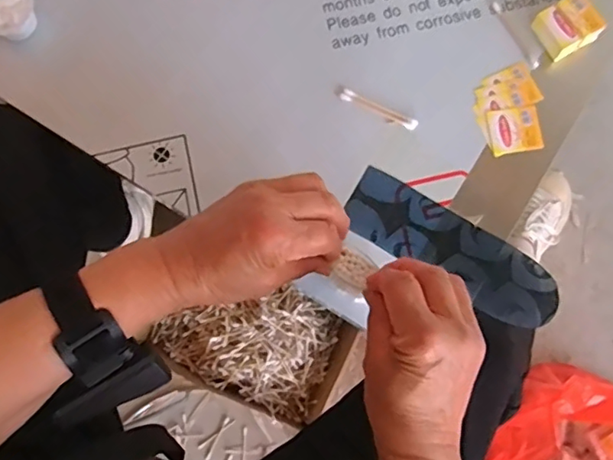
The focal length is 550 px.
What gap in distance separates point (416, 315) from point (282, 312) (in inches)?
21.06

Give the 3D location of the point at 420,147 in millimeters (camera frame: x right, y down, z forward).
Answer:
(100, -72, 479)

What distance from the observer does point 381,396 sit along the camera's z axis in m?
0.323

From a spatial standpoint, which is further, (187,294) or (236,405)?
(236,405)

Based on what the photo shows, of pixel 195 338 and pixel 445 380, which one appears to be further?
pixel 195 338

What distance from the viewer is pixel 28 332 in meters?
0.306

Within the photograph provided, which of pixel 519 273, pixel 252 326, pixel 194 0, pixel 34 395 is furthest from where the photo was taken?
pixel 252 326

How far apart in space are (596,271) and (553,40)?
1.820ft

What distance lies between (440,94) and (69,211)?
1.285 feet

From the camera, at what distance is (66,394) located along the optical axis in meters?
0.338

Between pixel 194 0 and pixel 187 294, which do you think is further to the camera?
pixel 194 0

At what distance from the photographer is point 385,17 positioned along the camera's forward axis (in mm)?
505

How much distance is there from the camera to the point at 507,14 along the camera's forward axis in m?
0.501

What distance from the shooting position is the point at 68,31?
507 mm

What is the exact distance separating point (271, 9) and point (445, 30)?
161 mm

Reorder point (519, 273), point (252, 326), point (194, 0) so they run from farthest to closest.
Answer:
point (252, 326)
point (194, 0)
point (519, 273)

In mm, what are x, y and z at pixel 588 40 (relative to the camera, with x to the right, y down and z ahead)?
(249, -167, 484)

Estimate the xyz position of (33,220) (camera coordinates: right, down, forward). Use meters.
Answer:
(-0.277, -0.009, 0.554)

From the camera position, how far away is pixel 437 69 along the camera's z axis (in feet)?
1.620

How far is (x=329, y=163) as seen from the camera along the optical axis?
478 millimetres

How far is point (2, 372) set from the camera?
296mm

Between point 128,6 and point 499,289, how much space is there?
1.379 feet

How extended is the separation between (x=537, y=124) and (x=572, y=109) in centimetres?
3.4
